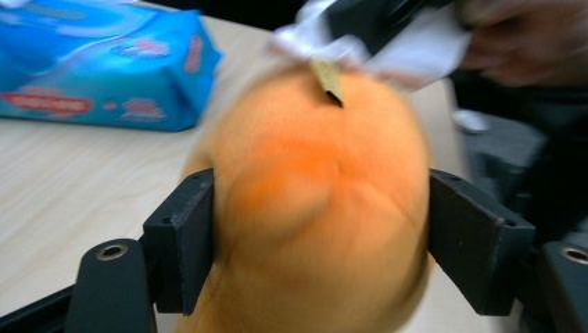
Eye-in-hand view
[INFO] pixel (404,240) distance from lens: 7.3cm
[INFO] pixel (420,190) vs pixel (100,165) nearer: pixel (420,190)
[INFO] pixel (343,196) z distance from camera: 7.0cm
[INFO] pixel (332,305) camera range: 6.9cm
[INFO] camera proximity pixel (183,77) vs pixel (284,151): pixel (284,151)
